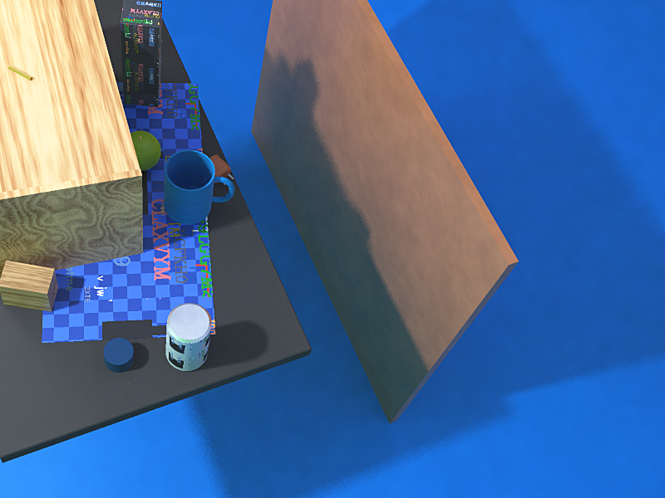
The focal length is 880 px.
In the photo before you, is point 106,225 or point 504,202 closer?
point 106,225

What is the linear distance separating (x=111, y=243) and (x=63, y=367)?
0.210 m

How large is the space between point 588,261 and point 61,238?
1.676 metres

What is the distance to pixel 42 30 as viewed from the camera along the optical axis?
1.380 metres

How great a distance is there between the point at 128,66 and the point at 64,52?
0.598ft

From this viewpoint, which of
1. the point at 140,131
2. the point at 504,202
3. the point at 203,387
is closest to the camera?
the point at 203,387

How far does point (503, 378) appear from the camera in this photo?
2.335 m

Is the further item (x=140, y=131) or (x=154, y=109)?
(x=154, y=109)

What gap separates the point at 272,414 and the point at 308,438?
0.353 ft

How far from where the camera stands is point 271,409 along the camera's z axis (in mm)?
2180

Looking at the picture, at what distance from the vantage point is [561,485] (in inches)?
87.42

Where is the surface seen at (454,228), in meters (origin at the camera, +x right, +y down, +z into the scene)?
(0.223, -0.037, 1.618)

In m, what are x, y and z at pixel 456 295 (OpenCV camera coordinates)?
(0.237, 0.088, 1.684)

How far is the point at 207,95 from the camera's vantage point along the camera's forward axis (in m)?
2.613

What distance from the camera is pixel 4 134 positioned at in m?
1.276

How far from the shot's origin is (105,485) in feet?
6.637

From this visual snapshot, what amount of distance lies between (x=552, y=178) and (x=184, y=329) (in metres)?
1.686

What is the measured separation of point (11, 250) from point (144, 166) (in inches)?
11.23

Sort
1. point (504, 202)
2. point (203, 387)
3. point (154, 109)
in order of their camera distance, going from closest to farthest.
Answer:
point (203, 387), point (154, 109), point (504, 202)

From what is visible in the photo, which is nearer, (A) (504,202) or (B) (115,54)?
(B) (115,54)

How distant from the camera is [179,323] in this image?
1.307m

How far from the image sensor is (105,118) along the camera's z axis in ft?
4.334

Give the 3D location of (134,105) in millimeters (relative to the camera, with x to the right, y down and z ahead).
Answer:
(-366, -265, 1630)
